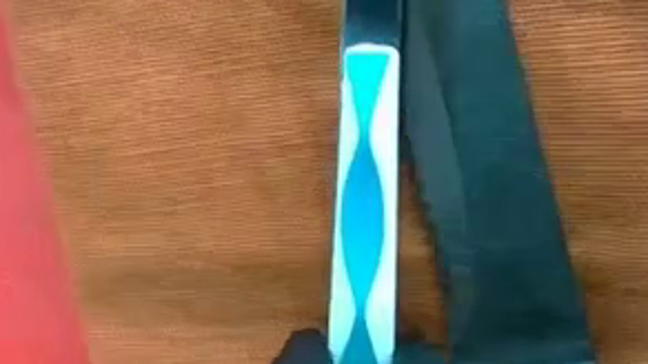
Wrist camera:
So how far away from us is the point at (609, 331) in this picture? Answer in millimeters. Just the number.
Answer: 96
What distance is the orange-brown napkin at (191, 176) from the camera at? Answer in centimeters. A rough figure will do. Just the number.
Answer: 11
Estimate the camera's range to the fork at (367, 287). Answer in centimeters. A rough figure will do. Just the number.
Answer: 9
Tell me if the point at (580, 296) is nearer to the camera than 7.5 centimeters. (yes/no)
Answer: no
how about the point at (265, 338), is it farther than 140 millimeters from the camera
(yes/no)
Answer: no
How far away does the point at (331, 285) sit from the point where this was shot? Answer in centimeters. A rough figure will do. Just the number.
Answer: 9
